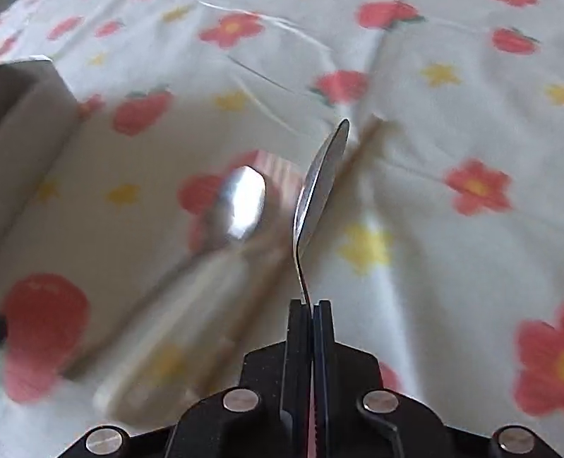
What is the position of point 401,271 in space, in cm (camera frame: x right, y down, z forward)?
(5.3, 1.9, 18.8)

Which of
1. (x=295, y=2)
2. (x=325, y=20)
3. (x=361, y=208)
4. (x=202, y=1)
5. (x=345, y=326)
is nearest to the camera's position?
(x=345, y=326)

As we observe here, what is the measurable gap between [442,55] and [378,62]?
45 millimetres

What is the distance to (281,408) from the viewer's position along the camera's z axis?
0.271ft

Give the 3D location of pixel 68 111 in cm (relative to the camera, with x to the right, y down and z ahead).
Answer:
(-16.3, -8.6, 29.3)

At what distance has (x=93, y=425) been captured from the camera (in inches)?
6.92

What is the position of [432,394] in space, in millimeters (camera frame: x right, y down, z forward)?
(58, 66, 155)

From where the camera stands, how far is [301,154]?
0.239 meters

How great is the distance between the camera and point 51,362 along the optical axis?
0.199 metres

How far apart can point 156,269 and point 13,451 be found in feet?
0.428

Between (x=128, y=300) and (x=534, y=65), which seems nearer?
(x=128, y=300)

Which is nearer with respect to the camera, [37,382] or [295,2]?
[37,382]

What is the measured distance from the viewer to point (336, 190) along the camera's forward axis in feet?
0.719

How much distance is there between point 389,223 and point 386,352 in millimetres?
63

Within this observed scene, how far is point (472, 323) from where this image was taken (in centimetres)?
16.6

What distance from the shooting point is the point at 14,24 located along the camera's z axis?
530 mm

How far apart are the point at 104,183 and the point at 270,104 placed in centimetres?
11.8

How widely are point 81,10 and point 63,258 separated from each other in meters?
0.396

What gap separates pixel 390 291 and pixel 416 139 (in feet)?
0.300

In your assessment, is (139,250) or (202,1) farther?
(202,1)

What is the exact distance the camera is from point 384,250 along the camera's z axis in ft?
0.638

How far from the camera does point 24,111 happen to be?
0.253m

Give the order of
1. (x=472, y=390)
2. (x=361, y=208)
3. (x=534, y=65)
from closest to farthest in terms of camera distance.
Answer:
1. (x=472, y=390)
2. (x=361, y=208)
3. (x=534, y=65)
